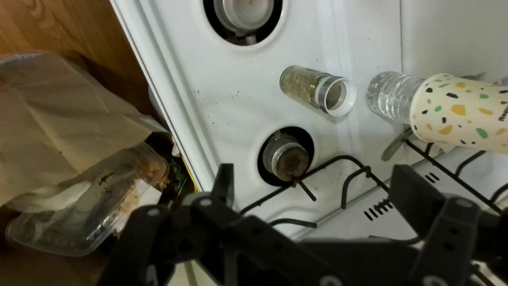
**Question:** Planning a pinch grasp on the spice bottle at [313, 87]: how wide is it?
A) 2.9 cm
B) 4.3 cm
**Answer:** B

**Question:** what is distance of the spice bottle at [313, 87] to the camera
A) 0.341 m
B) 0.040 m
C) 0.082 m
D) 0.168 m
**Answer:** A

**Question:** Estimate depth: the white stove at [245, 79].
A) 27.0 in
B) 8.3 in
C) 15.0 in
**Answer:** C

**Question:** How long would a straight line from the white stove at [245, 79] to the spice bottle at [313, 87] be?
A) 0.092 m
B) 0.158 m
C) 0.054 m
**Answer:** A

